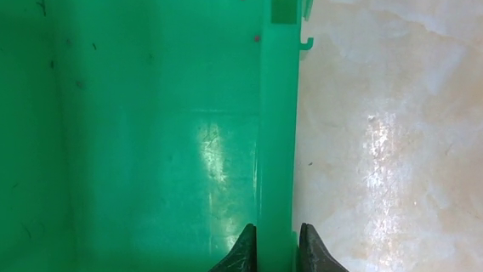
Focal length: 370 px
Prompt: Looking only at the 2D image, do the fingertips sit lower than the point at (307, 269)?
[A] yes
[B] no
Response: B

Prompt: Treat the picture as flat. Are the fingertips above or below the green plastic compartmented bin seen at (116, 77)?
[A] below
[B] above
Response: A

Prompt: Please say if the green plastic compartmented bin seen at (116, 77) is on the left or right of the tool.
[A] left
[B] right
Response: A

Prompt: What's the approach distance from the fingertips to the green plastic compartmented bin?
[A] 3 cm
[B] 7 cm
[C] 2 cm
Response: B

